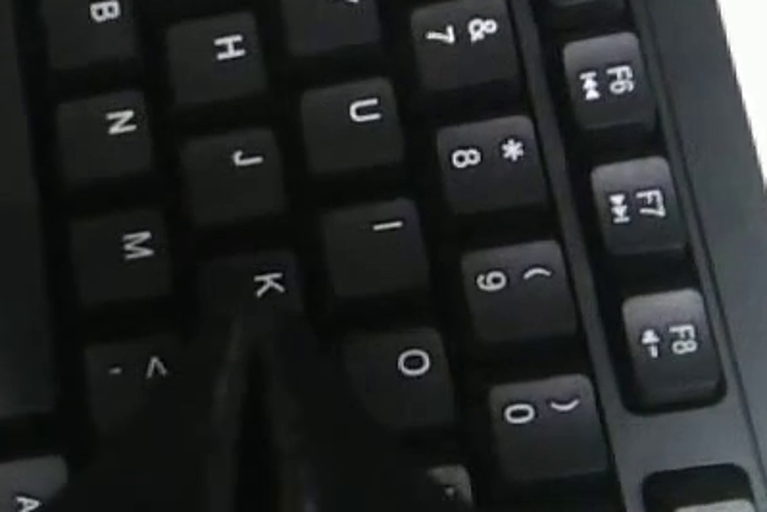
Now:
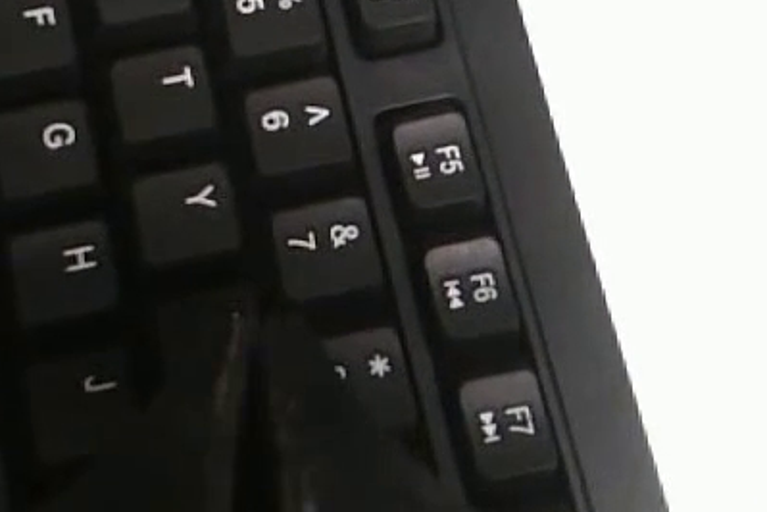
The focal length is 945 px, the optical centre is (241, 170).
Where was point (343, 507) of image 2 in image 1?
on the gripper
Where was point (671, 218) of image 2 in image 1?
out of view
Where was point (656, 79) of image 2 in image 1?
out of view
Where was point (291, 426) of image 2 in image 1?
on the gripper
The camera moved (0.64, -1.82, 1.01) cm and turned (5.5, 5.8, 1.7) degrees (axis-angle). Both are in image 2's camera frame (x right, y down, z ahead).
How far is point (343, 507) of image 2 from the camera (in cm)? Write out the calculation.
Match in image 1: it moves with the camera, so can't triangulate
Depth ≈ 7.2 cm
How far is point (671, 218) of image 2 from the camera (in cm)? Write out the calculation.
Match in image 1: out of view, so can't triangulate
Depth ≈ 16.2 cm
